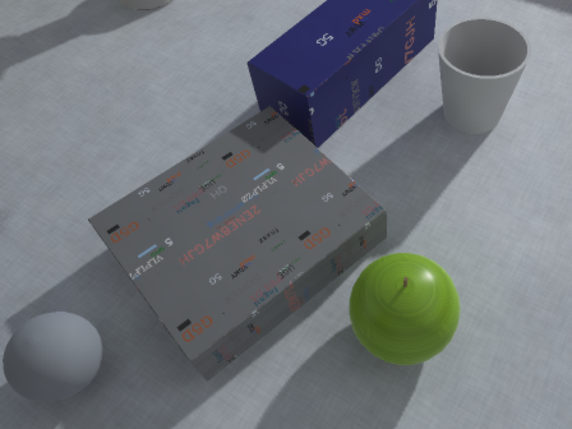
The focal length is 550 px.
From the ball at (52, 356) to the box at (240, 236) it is 5.7 inches.
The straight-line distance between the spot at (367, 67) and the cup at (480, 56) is 4.2 inches.
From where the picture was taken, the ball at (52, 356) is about 15.1 inches away.
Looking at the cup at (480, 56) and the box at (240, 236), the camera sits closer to the box.
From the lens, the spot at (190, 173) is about 18.4 inches away.
